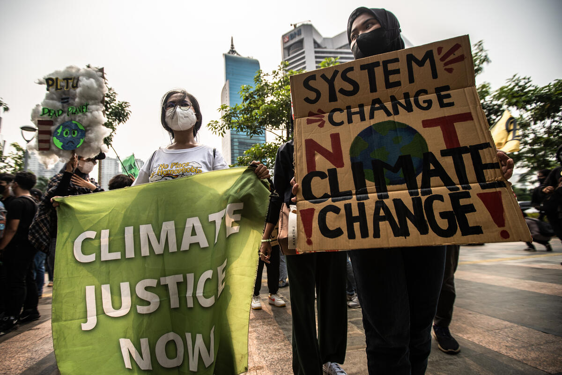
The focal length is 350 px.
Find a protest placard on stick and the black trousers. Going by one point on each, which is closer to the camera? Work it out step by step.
Protest placard on stick: pixel (398, 153), depth ~ 117.7 cm
Black trousers: pixel (447, 288), depth ~ 186.6 cm
Comparison: 117.7 < 186.6
Closer: protest placard on stick
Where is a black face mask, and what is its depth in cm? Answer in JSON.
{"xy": [370, 44], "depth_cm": 140.0}
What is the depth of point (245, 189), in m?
1.486
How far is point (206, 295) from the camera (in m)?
1.339
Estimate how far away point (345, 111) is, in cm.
126.4
